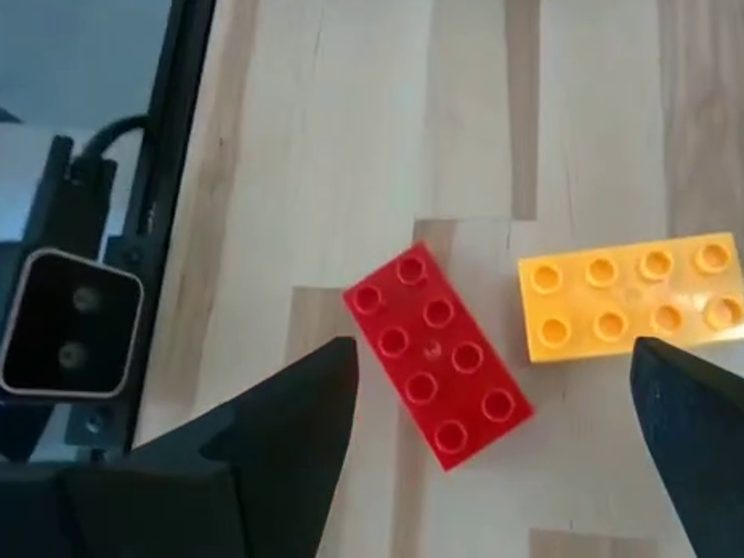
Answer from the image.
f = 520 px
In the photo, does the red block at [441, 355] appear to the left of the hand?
yep

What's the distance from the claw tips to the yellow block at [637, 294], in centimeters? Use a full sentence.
From the fingertips, the distance to the yellow block at [637, 294] comes to 5.6 centimeters.

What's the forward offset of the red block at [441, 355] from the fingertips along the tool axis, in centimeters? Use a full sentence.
The approach depth from the fingertips to the red block at [441, 355] is about 3.5 centimeters.

